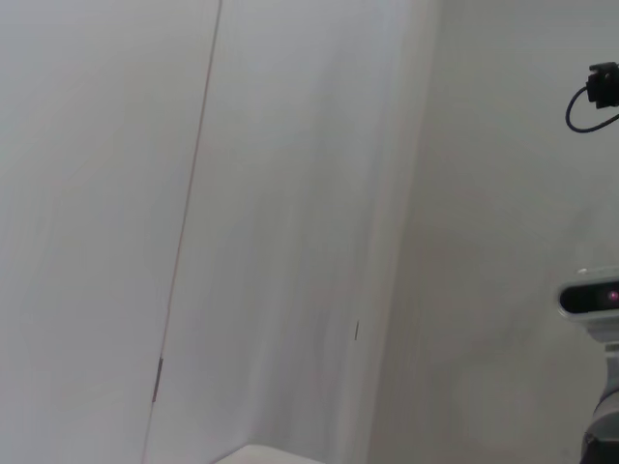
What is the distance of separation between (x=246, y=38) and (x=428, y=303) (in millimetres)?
1113

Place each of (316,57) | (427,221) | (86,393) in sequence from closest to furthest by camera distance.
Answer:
(86,393) < (316,57) < (427,221)

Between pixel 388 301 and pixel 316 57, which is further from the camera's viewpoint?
pixel 388 301

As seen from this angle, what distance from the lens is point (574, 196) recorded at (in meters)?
1.518

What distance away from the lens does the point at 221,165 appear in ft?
2.004

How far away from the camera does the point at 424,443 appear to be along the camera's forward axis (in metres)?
1.551

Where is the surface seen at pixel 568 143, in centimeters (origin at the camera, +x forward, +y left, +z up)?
(153.5, -68.5, 23.7)

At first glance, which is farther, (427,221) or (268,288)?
(427,221)

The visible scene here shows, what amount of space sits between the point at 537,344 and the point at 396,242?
0.438 m

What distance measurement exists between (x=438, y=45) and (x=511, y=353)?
0.858 metres

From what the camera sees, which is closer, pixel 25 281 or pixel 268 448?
pixel 25 281

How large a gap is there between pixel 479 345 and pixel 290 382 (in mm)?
800

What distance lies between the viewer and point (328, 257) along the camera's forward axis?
3.253 feet

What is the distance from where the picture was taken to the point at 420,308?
62.69 inches

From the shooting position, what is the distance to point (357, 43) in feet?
3.195

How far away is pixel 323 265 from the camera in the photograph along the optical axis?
3.179 feet

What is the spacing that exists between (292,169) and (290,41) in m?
0.163

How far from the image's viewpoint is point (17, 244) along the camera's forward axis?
1.266 ft

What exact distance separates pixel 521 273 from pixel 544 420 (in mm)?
368

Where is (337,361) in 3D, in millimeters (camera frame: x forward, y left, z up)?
(1132, -66, -243)

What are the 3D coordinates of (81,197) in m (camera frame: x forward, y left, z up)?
(0.433, 0.161, 0.027)

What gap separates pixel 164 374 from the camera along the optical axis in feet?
1.866

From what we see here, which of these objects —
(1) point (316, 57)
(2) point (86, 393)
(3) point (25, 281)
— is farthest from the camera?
(1) point (316, 57)
